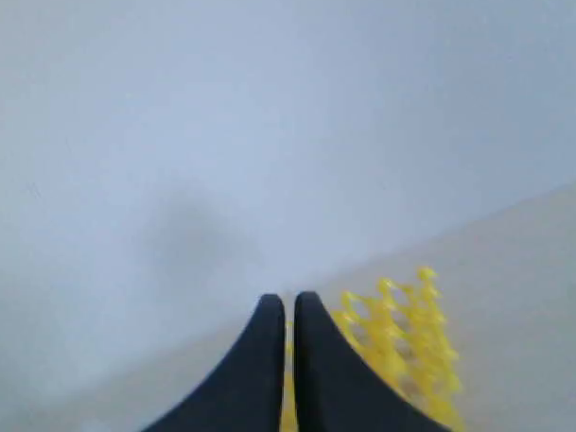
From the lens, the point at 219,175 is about 69 cm away.
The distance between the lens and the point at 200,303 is 78 cm.
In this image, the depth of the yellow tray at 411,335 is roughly 50 cm.
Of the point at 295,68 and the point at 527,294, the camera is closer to the point at 527,294.
